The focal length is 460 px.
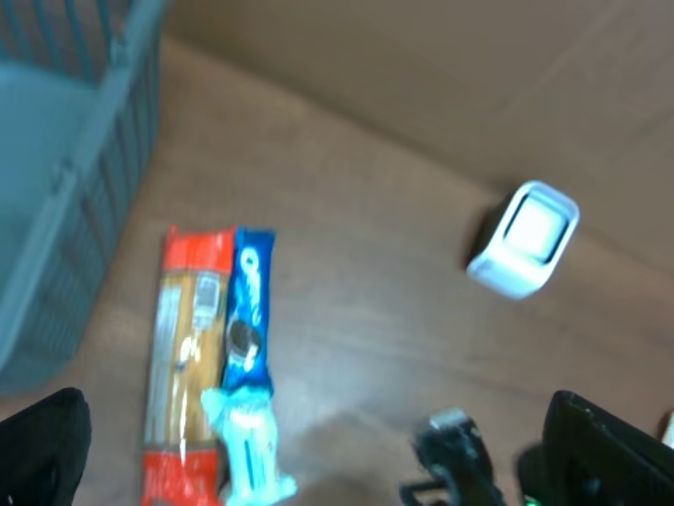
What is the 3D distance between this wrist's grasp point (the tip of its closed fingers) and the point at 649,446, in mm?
59

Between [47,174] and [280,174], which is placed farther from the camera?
[280,174]

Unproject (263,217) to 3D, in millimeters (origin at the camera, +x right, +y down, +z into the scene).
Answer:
(-96, -46, 589)

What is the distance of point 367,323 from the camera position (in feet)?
1.90

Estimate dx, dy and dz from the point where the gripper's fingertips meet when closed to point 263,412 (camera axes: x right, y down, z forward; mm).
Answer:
(-70, 131, 373)

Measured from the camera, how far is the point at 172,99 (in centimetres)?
61.2

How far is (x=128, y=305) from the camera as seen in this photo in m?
0.51

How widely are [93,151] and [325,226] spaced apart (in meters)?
0.35

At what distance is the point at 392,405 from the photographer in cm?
55.2

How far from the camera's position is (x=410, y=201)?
65.6cm

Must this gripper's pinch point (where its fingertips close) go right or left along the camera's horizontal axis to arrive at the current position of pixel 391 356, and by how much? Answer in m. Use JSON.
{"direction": "right", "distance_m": 0.073}

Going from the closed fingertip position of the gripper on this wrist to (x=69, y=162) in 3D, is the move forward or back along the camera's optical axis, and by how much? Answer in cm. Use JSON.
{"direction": "forward", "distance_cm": 18.0}

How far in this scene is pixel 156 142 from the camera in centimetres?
58.4

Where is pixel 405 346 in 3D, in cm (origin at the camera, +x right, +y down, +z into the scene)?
(8.5, 11.8, 58.1)

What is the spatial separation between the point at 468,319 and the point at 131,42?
0.50 m

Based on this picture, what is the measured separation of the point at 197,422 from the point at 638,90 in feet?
1.89

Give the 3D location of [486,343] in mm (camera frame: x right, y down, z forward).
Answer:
(196, 119, 612)

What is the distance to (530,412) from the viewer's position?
1.956 feet

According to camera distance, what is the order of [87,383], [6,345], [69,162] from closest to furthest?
[6,345], [69,162], [87,383]

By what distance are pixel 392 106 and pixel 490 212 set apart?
215mm

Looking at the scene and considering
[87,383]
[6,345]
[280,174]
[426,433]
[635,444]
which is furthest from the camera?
[280,174]

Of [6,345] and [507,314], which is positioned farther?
[507,314]

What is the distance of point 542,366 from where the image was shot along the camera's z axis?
623 mm

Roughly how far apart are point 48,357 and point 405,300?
1.333 ft

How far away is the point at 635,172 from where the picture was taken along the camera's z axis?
23.31 inches

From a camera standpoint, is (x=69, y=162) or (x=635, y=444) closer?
(x=635, y=444)

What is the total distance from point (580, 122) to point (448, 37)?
0.19 m
